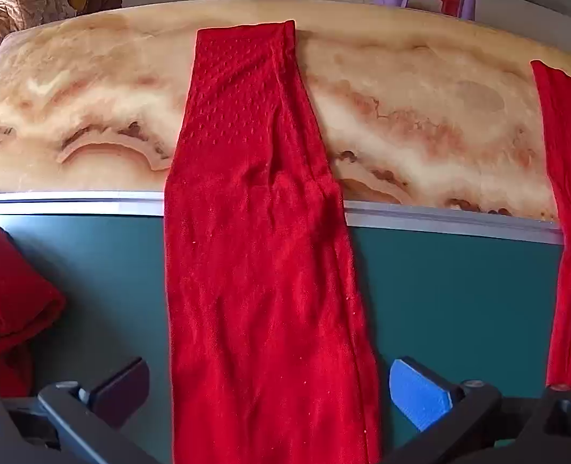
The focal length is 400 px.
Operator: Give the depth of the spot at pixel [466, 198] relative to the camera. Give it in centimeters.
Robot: 29.6cm
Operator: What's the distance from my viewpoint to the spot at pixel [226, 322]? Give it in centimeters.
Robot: 23.7cm
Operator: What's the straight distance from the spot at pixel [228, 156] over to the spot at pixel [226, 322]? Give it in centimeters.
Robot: 13.3cm
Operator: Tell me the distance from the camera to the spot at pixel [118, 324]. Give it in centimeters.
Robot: 23.7cm
